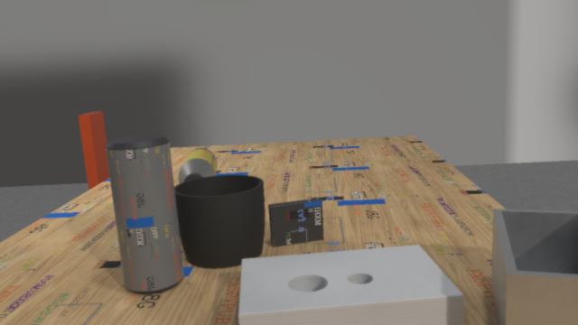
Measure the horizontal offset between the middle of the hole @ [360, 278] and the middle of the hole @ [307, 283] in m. 0.04 meters.
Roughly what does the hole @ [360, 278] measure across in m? 0.02 meters.
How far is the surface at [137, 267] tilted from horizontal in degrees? 90°.
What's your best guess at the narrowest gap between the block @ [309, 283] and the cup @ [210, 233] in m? 0.06 meters.
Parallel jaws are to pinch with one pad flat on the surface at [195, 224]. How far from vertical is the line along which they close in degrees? 88°.
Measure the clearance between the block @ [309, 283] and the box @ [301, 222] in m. 0.10 meters.
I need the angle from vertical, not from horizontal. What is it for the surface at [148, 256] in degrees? 0°.
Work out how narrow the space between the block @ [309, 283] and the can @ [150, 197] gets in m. 0.06 meters.
